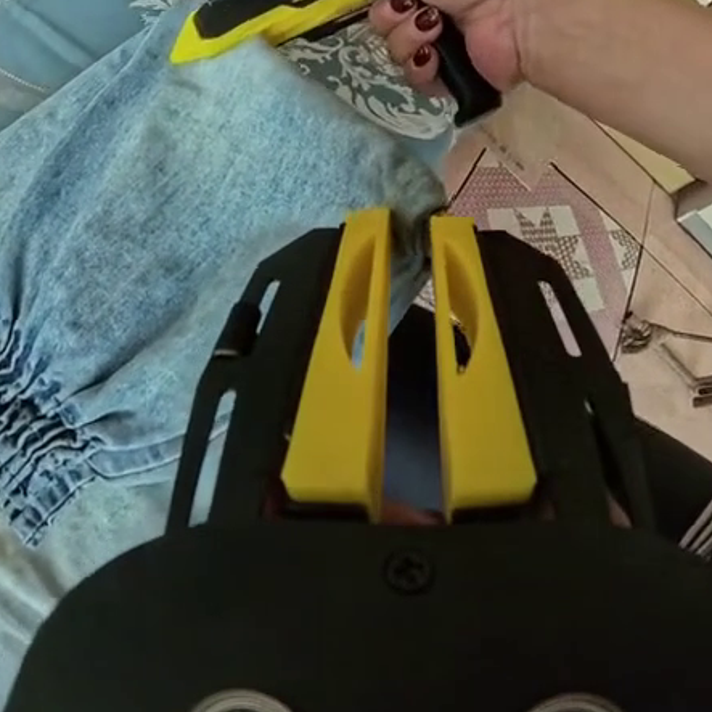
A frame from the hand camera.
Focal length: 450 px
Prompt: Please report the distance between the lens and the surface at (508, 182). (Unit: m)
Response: 1.514 meters.

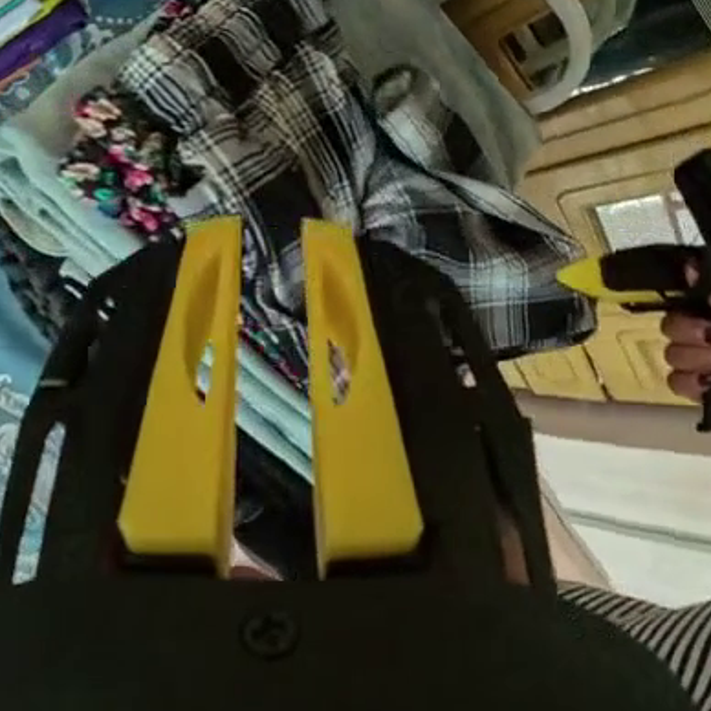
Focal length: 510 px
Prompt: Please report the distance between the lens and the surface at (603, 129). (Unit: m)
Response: 0.961 meters.

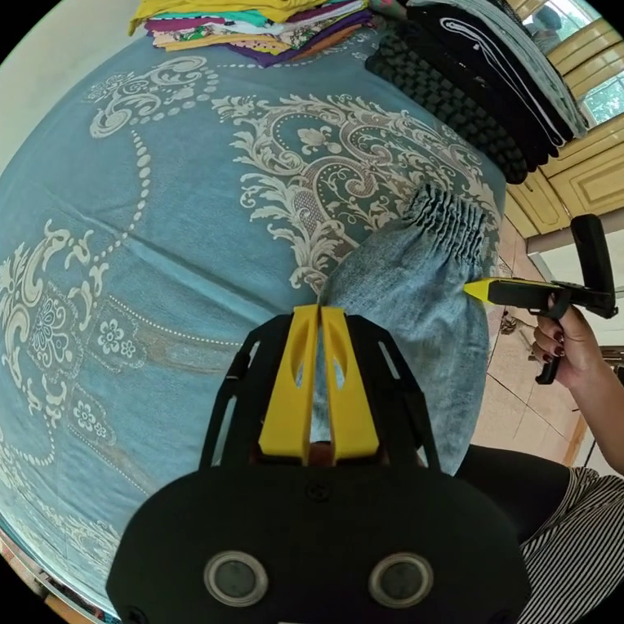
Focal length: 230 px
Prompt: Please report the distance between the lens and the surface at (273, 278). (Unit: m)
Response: 0.307 meters.

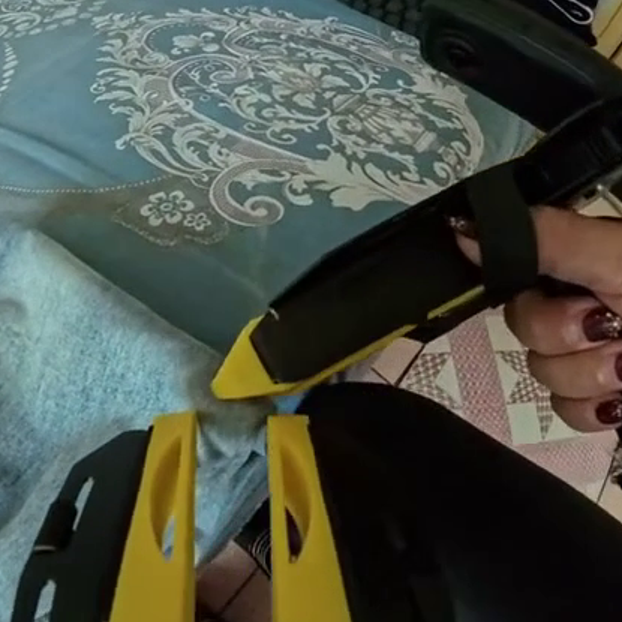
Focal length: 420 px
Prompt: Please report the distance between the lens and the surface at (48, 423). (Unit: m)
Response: 0.280 meters.

